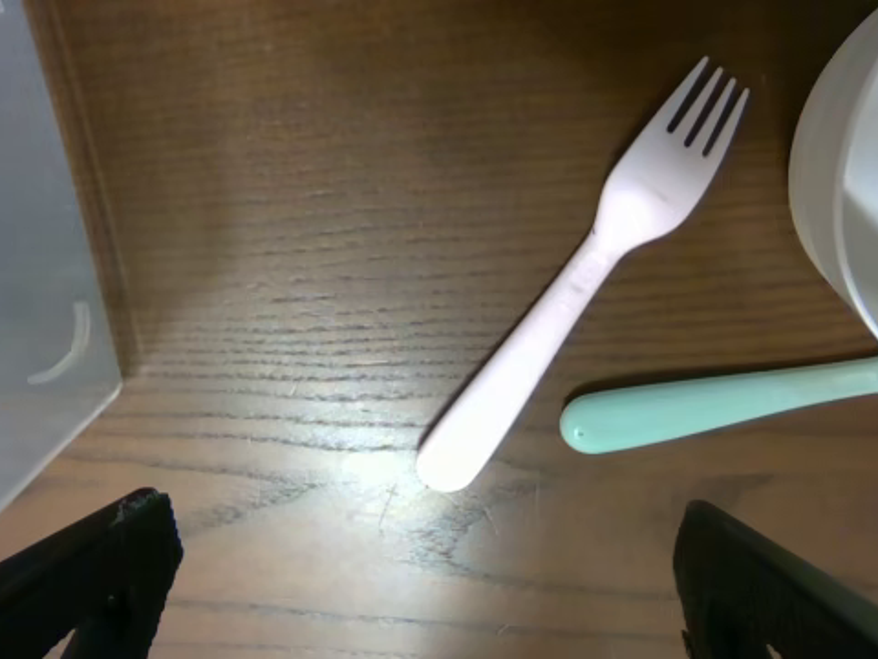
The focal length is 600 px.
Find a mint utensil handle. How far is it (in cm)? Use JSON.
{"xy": [619, 420], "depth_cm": 20.0}
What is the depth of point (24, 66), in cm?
18.0
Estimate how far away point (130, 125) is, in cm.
18.5
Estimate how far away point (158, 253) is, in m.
0.197
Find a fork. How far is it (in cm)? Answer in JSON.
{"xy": [664, 172], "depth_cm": 16.8}
